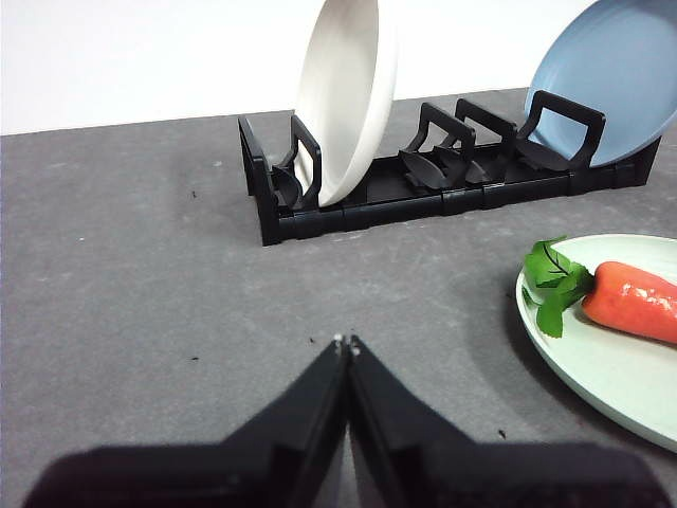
<question>What's the depth of the point at column 395, row 217 in this frame (mm)? Format: JSON</question>
<answer>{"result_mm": 442}</answer>
<question>How far into the scene is the point at column 588, row 142, counting from the camera (mm)? Format: JSON</question>
<answer>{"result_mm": 472}</answer>
<question>depth from camera for the point at column 426, row 429
Measure in mm. Format: JSON</question>
<answer>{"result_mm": 82}</answer>
<question>What depth would a depth sensor at the camera report for the point at column 222, row 240 (mm)? Format: JSON</question>
<answer>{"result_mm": 419}</answer>
<question>depth of the point at column 111, row 342
Measure in mm. Format: JSON</question>
<answer>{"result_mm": 313}</answer>
